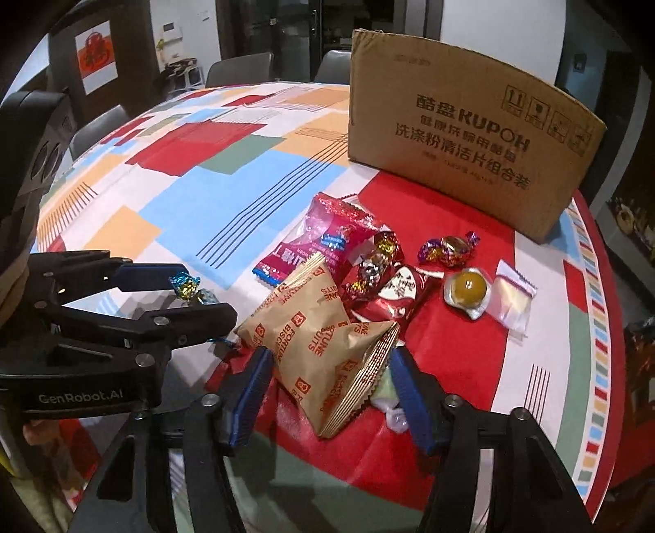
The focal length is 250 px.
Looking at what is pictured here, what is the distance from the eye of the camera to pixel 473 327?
14.9 cm

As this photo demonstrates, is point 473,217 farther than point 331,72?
No

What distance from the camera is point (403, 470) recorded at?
0.10 meters

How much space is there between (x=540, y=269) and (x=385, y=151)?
0.19 m

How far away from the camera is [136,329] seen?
0.08 metres

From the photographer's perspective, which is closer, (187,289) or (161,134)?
(187,289)

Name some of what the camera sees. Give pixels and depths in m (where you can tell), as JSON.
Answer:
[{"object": "clear small packet", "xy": [513, 297]}, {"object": "brown cardboard box", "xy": [462, 135], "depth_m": 0.170}, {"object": "yellow jelly", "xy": [469, 287], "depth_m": 0.152}, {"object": "red heart packet", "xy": [399, 297], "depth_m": 0.141}, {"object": "pink snack packet", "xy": [323, 240], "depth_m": 0.156}]

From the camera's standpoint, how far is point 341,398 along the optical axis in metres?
0.11

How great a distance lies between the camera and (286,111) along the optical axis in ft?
1.26

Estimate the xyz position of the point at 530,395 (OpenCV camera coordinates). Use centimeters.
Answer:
(13.4, 7.6, 11.8)

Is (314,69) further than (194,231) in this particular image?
Yes

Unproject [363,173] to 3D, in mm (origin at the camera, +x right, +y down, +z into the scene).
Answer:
(34, -115, 248)

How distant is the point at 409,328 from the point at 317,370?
7.0cm

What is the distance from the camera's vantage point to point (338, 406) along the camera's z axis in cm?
10.9

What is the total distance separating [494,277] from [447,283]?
2.03 inches

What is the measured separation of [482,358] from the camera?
0.448 feet

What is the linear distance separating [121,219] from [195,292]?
0.656ft

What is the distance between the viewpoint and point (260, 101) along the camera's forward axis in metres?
0.45
